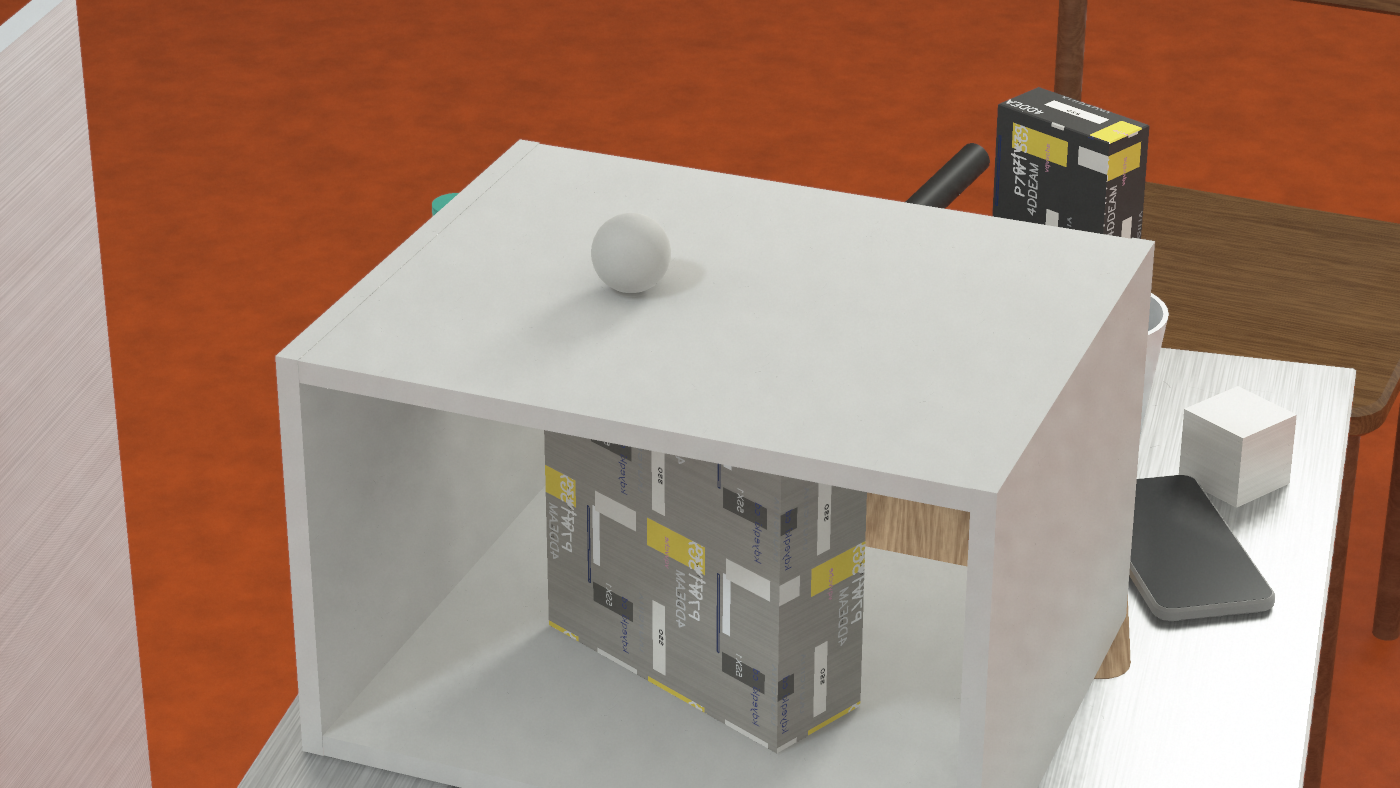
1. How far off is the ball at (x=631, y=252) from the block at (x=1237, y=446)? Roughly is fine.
Around 0.5 m.
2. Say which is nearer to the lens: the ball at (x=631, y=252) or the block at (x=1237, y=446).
The ball.
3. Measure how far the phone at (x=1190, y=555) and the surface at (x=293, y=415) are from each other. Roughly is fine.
Around 0.5 m.
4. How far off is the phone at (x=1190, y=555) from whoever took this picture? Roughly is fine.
Around 1.8 m.
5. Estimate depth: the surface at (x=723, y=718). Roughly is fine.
Around 1.6 m.
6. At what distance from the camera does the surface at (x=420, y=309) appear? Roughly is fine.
Around 1.5 m.
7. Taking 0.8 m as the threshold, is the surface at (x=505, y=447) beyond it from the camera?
Yep.
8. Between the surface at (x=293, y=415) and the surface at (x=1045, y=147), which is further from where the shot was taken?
The surface at (x=1045, y=147).
